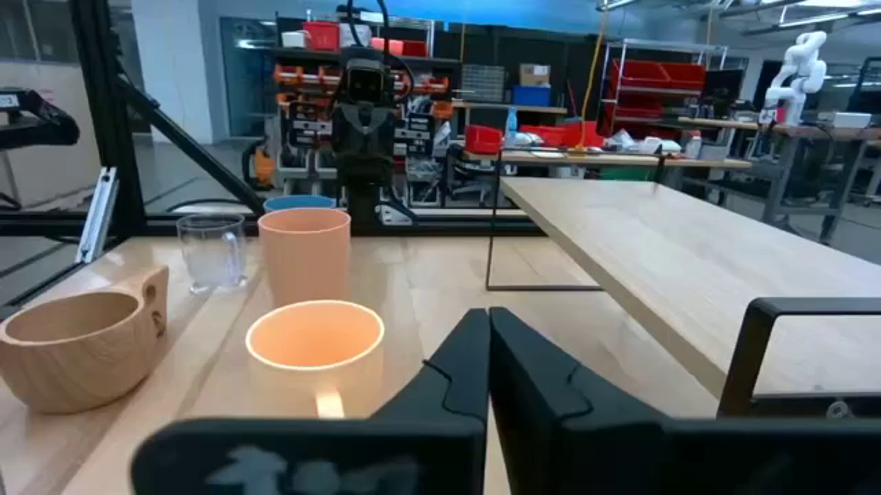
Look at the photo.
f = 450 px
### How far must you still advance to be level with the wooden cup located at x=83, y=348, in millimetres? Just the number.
169

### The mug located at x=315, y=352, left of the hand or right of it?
left

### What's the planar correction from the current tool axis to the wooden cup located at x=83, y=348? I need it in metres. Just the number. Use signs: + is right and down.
-0.263, 0.118

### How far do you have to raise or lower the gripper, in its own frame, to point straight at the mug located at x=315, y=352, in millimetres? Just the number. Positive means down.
127

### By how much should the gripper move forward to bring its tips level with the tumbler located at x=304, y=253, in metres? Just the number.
0.233

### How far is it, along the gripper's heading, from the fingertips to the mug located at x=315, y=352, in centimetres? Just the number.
17.9

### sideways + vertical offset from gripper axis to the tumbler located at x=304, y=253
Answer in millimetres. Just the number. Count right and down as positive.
-120, 71

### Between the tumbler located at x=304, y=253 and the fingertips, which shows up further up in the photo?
the tumbler located at x=304, y=253

